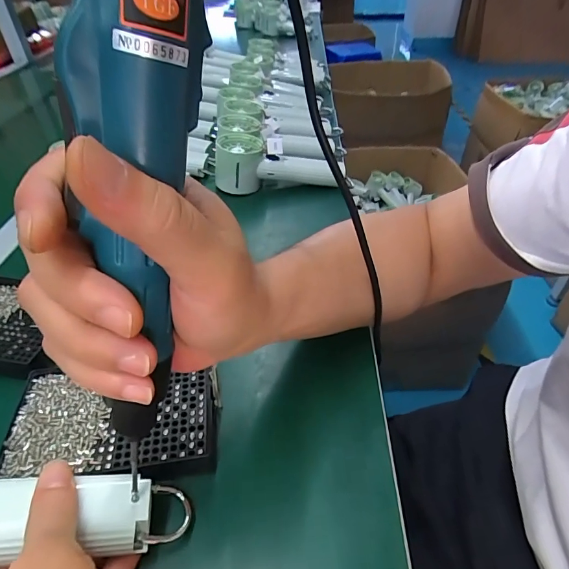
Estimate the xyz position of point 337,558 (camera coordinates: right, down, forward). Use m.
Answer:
(0.031, 0.163, 0.237)

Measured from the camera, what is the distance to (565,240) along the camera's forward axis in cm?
26.5

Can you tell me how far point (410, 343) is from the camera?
41.7 centimetres

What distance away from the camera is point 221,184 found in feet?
1.75

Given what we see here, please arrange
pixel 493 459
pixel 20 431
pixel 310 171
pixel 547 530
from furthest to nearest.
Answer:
pixel 310 171, pixel 493 459, pixel 547 530, pixel 20 431

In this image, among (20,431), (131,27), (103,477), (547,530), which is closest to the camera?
(131,27)

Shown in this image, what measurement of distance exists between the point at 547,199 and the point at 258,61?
0.77 metres

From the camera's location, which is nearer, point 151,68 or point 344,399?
point 151,68

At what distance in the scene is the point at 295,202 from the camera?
21.12 inches

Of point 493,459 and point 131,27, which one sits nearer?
point 131,27

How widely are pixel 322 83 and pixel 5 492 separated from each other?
888mm

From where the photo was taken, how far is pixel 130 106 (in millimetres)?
129

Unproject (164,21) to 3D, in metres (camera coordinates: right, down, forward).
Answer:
(-0.035, -0.076, 0.116)

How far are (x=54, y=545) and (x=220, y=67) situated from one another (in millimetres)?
978

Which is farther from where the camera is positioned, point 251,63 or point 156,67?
point 251,63

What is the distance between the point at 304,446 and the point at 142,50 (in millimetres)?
251

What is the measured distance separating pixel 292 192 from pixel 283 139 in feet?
0.30

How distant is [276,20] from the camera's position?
54.37 inches

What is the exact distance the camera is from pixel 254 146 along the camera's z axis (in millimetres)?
537

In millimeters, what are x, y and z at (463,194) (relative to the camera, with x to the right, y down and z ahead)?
(157, -78, 349)

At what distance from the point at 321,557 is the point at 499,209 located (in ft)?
0.86

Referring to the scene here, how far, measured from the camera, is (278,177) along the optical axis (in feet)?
1.77

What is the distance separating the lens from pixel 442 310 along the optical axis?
405 mm
